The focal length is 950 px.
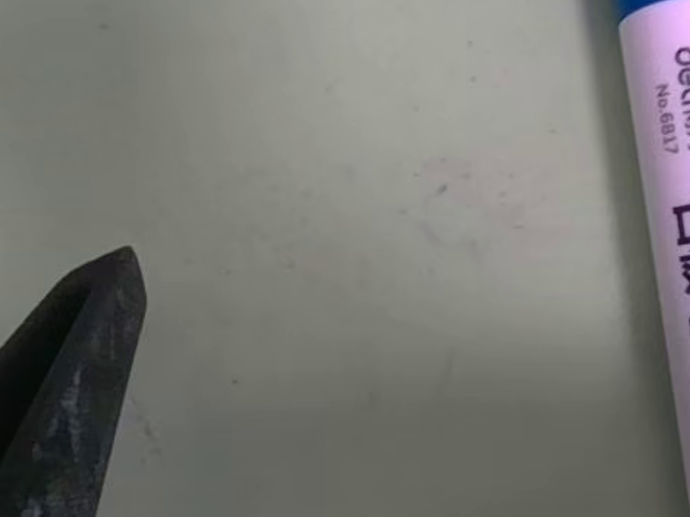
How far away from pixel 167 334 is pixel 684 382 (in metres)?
0.076

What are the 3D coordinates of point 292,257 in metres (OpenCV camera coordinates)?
(-0.008, 0.000, 0.146)

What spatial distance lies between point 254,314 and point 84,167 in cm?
3.5

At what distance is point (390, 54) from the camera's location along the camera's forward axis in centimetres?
14.7

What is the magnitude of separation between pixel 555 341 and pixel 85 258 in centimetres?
7.3

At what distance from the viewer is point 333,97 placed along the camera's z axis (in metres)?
0.147

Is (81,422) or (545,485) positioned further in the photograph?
(545,485)

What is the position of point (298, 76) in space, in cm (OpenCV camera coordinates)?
(-0.7, -2.8, 14.8)

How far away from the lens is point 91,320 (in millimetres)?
105

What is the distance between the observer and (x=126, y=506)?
0.144 m

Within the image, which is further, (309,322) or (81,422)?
(309,322)

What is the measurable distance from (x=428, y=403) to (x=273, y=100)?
52mm

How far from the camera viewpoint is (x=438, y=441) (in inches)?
5.52

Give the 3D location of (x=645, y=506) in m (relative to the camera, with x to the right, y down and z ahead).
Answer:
(0.045, 0.037, 0.136)

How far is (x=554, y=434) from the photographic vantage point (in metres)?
0.138

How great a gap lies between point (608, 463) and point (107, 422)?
73mm

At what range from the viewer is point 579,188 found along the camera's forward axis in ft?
0.466

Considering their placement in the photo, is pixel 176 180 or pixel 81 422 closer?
pixel 81 422

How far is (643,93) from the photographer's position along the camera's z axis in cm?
13.1

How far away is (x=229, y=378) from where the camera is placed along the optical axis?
14.5 centimetres

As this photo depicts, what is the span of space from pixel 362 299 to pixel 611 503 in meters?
0.048
